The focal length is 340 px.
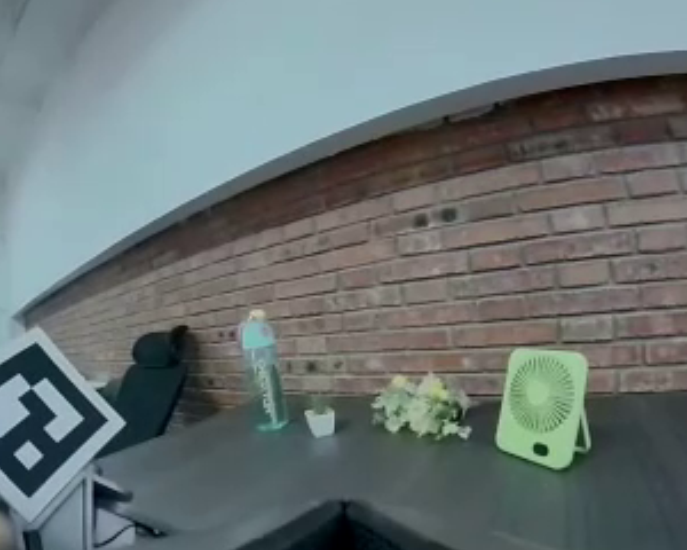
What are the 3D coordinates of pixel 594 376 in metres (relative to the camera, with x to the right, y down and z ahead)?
(0.547, 0.203, 0.626)

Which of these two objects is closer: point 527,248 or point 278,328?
point 527,248

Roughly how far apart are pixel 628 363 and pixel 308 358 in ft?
2.756

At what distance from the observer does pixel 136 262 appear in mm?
1557

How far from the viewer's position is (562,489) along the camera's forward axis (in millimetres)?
328

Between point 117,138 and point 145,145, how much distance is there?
30.2 cm

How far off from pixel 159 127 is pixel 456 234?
1170 millimetres

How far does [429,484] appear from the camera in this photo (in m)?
0.405

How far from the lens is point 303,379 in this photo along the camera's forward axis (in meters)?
1.026

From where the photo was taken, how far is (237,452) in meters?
0.602

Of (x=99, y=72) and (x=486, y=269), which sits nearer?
(x=486, y=269)

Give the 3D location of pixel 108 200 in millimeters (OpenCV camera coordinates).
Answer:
(-1087, -380, 1465)

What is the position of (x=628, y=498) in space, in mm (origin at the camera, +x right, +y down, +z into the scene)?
(333, 243, 274)

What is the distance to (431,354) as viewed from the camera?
822mm

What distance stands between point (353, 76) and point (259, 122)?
0.301m

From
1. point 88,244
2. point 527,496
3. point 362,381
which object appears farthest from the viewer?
point 88,244

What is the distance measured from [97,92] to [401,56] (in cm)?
178.3

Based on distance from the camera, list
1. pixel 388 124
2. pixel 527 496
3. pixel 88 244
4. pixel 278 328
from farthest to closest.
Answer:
pixel 88 244 > pixel 278 328 > pixel 388 124 > pixel 527 496

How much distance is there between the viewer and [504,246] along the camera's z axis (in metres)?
0.746

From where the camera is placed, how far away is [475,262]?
0.778m

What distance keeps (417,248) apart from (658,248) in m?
0.542

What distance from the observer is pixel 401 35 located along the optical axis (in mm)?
742

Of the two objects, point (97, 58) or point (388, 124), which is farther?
point (97, 58)
